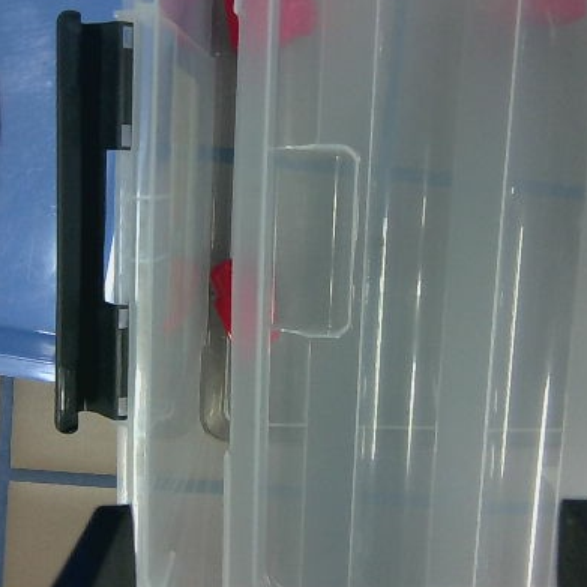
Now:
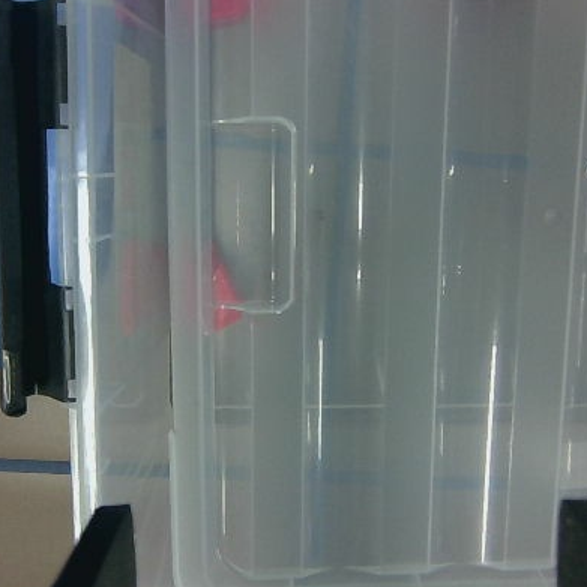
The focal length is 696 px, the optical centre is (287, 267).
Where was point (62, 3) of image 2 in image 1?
[128, 27]
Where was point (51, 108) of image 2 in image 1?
[113, 130]
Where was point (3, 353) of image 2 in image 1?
[59, 370]
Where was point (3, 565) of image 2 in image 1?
[27, 576]
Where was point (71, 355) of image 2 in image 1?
[123, 373]
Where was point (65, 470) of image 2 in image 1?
[93, 483]
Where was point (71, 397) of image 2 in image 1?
[121, 414]
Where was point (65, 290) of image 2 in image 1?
[119, 309]
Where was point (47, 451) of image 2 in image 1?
[76, 463]
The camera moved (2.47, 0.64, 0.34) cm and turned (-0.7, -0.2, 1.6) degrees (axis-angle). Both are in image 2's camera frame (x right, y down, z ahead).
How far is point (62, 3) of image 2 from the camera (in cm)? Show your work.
Match in image 1: (128, 27)
Lens distortion: small
Corrected for the turn = (128, 27) rotated by (0.7, 0.2, -1.6) degrees = (123, 22)
Shift in x = 123 - 62 = 61 px
Pixels from centre = 123 - 287 = -164 px
Depth = (focal length * move right - pixels from centre * move ahead) / shift = (696 * 2.47 - (-164) * 0.34) / 61 = (1719.12 - (-55.76)) / 61 = 1774.88 / 61 = 29.1 cm
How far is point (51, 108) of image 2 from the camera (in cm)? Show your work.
Match in image 1: (113, 130)
Lens distortion: small
Corrected for the turn = (113, 130) rotated by (0.7, 0.2, -1.6) degrees = (111, 126)
Shift in x = 111 - 51 = 60 px
Pixels from centre = 111 - 287 = -176 px
Depth = (focal length * move right - pixels from centre * move ahead) / shift = (696 * 2.47 - (-176) * 0.34) / 60 = (1719.12 - (-59.84)) / 60 = 1778.96 / 60 = 29.6 cm
